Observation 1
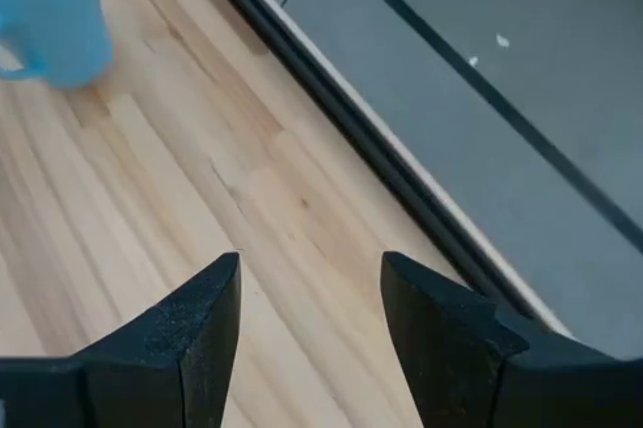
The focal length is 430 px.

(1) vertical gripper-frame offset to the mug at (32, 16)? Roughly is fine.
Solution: Up: 68 mm
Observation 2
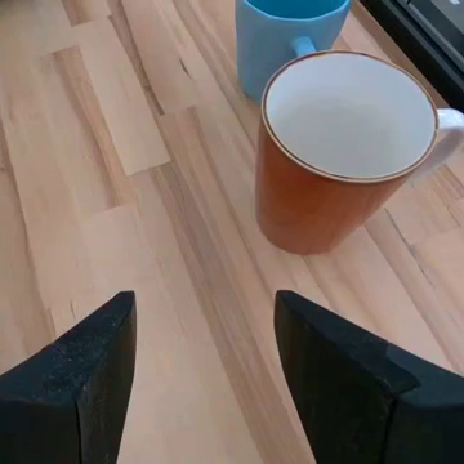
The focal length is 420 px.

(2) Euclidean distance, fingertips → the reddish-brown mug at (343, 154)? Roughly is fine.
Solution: 150 mm
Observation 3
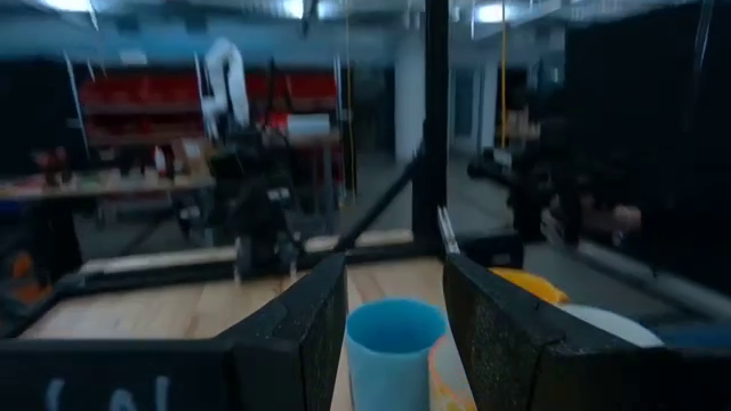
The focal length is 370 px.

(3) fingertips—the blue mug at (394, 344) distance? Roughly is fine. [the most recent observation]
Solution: 253 mm
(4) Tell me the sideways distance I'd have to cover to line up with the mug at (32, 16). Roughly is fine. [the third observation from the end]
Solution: Left: 167 mm
